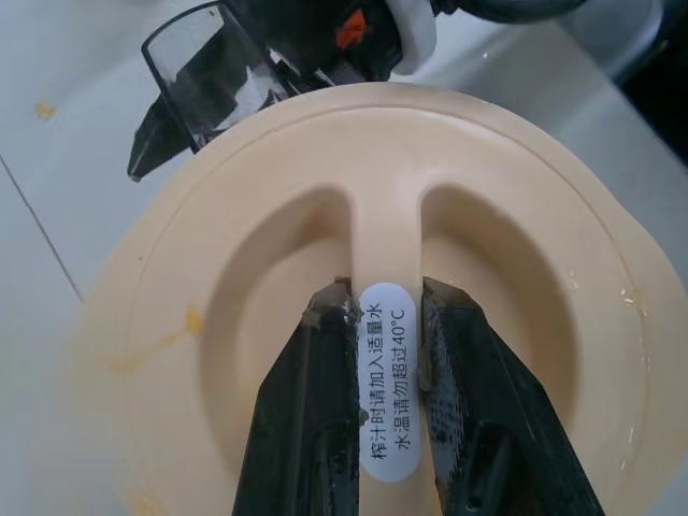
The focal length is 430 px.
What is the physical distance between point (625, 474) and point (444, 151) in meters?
0.08

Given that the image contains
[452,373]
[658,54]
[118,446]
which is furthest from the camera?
[658,54]

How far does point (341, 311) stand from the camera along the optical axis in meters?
0.08

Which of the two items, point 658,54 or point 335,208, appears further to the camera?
point 658,54

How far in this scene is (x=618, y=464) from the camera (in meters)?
0.09

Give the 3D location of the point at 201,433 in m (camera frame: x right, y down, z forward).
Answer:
(-0.031, 0.038, 0.091)

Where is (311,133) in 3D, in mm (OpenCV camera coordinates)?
(-8, -32, 109)

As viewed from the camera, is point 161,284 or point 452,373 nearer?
point 452,373

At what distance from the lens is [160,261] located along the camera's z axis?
101mm

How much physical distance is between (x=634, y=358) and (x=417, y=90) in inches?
3.22

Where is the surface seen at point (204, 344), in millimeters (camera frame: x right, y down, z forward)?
(-32, 20, 98)

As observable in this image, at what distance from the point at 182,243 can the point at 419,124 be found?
0.07 meters

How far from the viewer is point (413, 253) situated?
0.09m

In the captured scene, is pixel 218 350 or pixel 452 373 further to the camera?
pixel 218 350

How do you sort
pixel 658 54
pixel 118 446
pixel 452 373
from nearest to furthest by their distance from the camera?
1. pixel 452 373
2. pixel 118 446
3. pixel 658 54

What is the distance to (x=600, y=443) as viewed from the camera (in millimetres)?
88

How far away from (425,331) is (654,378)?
5.1 centimetres

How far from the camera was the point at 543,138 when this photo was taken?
0.362 ft

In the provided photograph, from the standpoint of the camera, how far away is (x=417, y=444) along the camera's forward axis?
0.09 m

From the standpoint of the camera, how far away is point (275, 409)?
0.203ft

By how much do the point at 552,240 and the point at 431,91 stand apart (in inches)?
1.93

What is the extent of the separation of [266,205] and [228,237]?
12mm

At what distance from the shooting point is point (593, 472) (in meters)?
0.09
